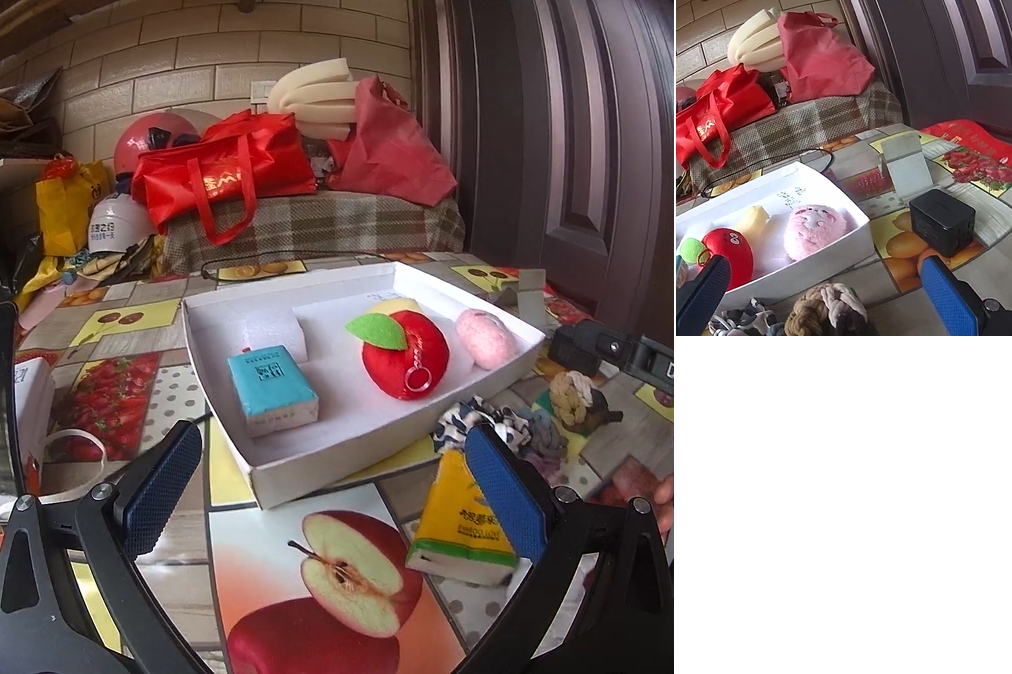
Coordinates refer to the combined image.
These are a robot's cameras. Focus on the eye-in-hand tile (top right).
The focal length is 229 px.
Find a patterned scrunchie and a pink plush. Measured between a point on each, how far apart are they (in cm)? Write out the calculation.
Patterned scrunchie: at (743, 326), depth ~ 14.1 cm
Pink plush: at (815, 232), depth ~ 21.2 cm
Difference in the image plane ~ 8.2 cm
Depth difference = 21.2 - 14.1 = 7.1 cm
Straight-line distance = sqrt(difference in the image plane**2 + depth difference**2) = sqrt(8.2**2 + 7.1**2) = 10.8 cm
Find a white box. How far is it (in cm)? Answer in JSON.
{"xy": [813, 257], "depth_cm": 18.9}
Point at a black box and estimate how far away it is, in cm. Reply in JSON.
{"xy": [943, 220], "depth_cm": 18.0}
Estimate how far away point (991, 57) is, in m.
0.400
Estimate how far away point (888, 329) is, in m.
0.144
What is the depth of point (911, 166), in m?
0.291
